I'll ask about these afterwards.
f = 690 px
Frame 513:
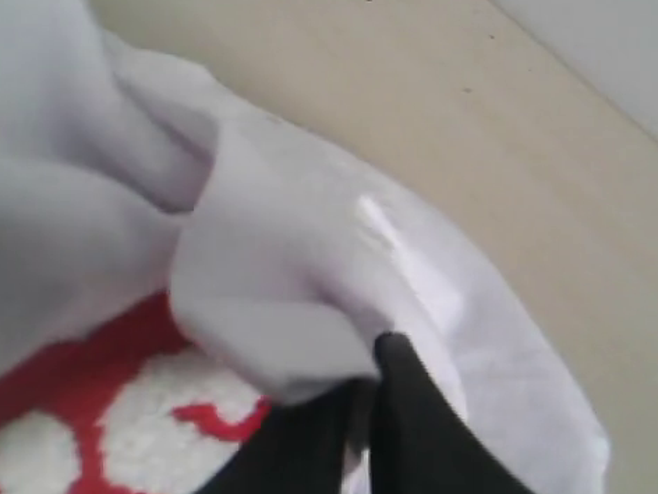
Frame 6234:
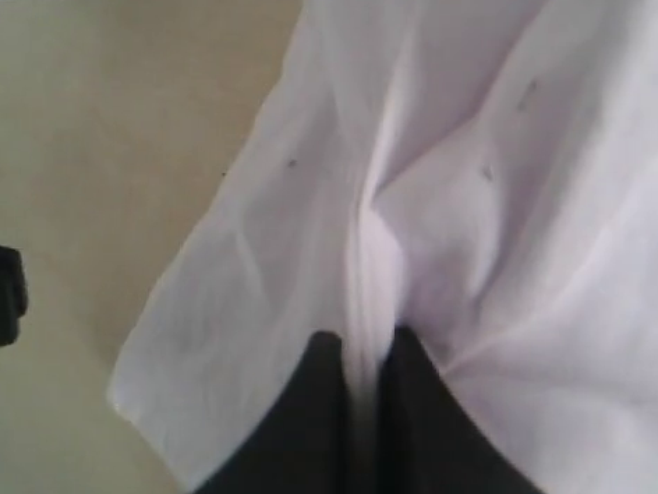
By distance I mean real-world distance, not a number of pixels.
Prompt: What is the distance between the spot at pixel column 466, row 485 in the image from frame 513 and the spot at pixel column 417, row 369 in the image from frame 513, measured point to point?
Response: It comes to 2.9 centimetres.

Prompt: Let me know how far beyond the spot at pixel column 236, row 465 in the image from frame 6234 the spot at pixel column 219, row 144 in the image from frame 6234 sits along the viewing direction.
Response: That's about 27.5 centimetres.

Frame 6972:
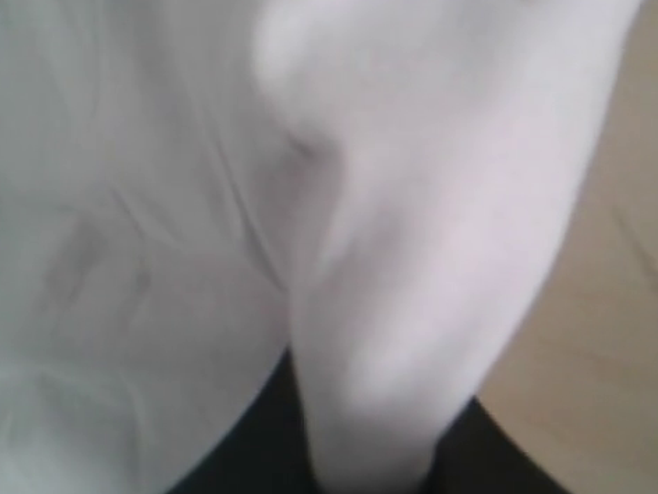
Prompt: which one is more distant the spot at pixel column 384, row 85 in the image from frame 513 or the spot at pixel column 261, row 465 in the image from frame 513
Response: The spot at pixel column 384, row 85 in the image from frame 513 is deeper.

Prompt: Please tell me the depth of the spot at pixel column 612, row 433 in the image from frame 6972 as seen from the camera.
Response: I'd say 14.0 centimetres.

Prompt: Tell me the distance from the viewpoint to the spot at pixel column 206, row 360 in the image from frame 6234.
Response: Maybe 33.0 centimetres.

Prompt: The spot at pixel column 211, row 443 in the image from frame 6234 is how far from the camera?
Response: 32.0 centimetres or so.

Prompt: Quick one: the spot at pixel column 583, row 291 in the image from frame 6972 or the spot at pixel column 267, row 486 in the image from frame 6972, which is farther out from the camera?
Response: My answer is the spot at pixel column 583, row 291 in the image from frame 6972.

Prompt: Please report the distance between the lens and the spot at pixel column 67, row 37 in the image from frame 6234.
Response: Roughly 46.1 centimetres from the viewpoint.

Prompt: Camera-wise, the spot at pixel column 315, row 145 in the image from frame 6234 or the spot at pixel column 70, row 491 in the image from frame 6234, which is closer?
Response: It's the spot at pixel column 315, row 145 in the image from frame 6234.

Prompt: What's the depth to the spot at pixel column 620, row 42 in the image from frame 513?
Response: Looks like 27.2 centimetres.

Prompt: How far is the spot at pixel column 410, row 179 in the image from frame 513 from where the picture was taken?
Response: Looks like 24.7 centimetres.

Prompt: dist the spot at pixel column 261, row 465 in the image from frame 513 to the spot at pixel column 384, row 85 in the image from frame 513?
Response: About 21.4 centimetres.

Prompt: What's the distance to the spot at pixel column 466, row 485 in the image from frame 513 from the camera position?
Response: Roughly 7.4 centimetres from the viewpoint.

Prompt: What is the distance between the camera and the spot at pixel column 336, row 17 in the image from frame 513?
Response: Roughly 28.8 centimetres.

